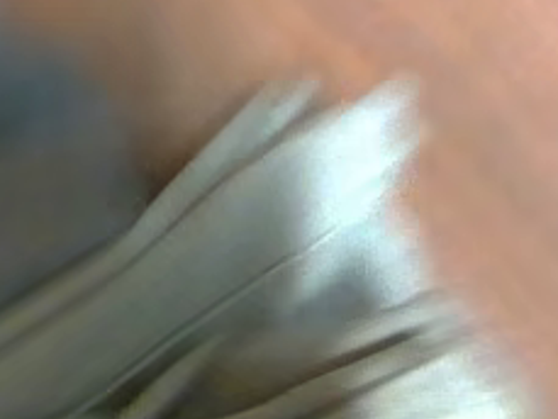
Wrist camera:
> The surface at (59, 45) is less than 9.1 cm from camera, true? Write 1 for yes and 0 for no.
0
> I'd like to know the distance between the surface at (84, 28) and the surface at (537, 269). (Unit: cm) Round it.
18 cm
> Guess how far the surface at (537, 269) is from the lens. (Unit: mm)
Around 294 mm.
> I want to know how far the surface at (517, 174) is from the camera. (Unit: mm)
306 mm or so.
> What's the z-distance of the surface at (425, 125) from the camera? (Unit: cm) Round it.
I'd say 29 cm.
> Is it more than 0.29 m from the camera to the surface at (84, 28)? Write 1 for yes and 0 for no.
0
